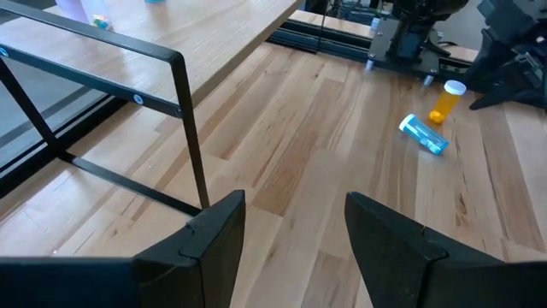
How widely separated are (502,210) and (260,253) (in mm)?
284

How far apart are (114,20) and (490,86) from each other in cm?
56.2

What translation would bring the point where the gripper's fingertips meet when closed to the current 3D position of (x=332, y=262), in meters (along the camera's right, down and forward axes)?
(0.044, 0.081, 0.153)

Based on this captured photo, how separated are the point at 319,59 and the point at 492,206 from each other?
1.189ft

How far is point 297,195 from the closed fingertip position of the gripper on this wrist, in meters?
0.204

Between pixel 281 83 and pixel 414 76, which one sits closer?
pixel 281 83

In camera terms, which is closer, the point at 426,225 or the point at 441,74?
the point at 426,225

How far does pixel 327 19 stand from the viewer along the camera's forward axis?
0.645m

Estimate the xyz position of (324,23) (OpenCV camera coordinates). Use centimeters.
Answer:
(10.9, -29.5, 61.2)

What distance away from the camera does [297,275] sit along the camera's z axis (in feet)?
0.826

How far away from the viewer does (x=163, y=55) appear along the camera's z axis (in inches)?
6.03

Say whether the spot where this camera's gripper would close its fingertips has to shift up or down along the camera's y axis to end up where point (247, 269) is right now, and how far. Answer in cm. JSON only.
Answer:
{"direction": "down", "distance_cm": 8.4}

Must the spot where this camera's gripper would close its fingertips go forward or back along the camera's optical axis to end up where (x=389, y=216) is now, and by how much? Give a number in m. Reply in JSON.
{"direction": "back", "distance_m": 0.028}

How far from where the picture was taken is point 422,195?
323 mm

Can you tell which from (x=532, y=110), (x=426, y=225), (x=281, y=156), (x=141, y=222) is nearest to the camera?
(x=141, y=222)

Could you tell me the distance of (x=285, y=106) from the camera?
0.421m

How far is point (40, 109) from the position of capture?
0.338m

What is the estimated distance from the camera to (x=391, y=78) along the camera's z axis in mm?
499

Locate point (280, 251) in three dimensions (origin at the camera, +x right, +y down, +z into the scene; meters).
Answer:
(0.005, 0.092, 0.265)

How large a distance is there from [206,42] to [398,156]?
0.274 m

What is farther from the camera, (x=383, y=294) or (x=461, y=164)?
(x=461, y=164)

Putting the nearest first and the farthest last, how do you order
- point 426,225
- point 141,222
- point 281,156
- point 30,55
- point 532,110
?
point 30,55 < point 141,222 < point 426,225 < point 281,156 < point 532,110

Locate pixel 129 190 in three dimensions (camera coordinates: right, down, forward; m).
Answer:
(-0.159, 0.037, 0.300)

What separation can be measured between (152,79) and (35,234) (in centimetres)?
20.2

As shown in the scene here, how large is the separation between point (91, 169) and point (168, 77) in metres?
0.194

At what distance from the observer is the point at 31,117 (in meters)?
0.280

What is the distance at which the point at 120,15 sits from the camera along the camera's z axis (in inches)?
10.17
